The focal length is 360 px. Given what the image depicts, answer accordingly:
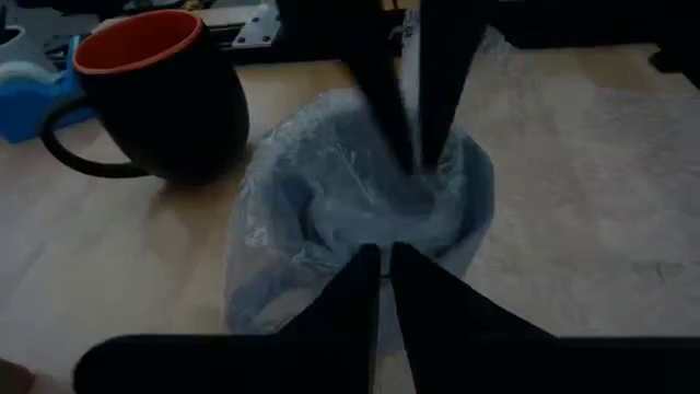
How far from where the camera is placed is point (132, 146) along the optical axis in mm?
240

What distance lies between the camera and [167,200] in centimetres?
28.7

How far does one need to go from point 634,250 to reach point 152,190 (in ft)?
1.151

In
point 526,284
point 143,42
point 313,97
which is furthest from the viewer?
point 313,97

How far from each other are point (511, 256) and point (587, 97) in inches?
7.30

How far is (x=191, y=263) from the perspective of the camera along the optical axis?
0.244 meters

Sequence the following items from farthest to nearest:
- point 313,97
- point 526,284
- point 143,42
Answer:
point 313,97 > point 143,42 > point 526,284

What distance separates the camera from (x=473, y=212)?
0.452 ft

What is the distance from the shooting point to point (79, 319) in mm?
225

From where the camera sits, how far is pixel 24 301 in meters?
0.240

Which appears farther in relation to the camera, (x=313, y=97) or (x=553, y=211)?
(x=313, y=97)

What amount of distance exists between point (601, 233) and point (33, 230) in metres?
0.419

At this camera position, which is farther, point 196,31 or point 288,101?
point 288,101

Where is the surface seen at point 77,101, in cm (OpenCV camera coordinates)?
(-17.7, -6.4, 22.5)

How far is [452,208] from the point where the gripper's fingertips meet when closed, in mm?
43

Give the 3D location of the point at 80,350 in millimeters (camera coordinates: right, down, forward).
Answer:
(-164, 90, 211)

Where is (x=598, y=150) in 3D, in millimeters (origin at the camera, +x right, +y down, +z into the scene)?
(185, -38, 264)

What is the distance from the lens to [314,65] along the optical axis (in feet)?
1.275

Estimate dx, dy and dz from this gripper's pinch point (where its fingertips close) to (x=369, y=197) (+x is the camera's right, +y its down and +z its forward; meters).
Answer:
(-0.004, -0.020, 0.032)

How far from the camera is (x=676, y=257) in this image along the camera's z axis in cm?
20.3

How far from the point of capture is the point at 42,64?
378 mm

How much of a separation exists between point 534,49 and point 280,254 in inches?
14.34

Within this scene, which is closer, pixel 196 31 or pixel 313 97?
pixel 196 31

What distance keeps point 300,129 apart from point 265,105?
0.232 metres

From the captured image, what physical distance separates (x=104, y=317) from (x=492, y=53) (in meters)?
0.407

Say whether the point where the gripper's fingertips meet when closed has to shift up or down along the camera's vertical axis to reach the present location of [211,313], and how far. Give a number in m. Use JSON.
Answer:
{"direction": "down", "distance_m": 0.050}

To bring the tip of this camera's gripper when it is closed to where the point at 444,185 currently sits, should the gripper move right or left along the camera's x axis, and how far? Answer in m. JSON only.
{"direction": "right", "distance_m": 0.026}
